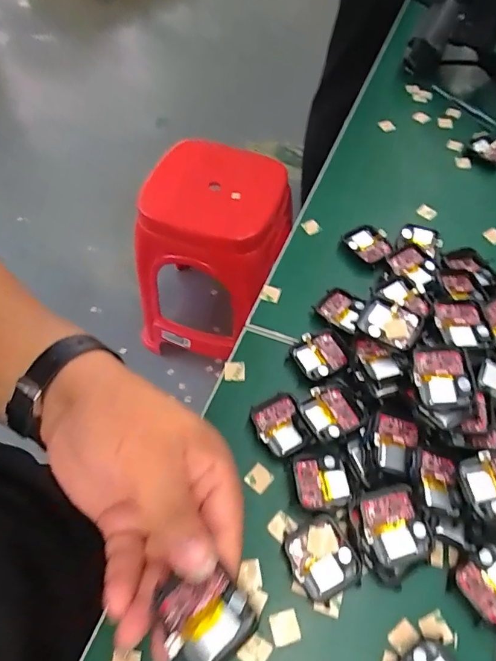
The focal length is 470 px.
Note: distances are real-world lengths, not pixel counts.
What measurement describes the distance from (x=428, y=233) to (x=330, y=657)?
0.35 meters

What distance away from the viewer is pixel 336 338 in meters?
0.36

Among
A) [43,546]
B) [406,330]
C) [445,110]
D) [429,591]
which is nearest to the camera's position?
[429,591]

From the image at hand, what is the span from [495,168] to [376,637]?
471mm

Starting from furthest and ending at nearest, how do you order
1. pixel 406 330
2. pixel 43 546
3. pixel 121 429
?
pixel 43 546
pixel 406 330
pixel 121 429

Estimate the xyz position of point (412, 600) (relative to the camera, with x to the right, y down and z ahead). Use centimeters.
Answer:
(9.9, 16.3, 26.5)

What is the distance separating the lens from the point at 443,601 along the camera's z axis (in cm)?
26.4

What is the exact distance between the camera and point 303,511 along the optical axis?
292mm

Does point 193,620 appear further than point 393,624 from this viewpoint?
No

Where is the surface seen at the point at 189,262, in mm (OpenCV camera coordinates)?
(-113, -132, 926)

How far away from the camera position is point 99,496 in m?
0.26

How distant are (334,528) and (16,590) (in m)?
0.22

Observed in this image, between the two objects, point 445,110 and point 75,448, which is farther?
point 445,110

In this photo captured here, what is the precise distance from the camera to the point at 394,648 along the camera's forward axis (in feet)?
0.82

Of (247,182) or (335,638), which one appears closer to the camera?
(335,638)

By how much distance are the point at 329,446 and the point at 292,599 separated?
9.5 cm

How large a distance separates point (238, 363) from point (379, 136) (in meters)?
0.38

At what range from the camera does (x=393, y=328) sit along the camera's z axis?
32.7cm

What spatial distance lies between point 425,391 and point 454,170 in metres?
0.33

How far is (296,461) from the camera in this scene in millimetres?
306

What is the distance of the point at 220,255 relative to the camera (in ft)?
2.89

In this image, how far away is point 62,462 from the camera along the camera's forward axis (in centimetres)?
26.1

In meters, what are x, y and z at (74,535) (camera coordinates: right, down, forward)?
(-0.143, 0.171, 0.387)
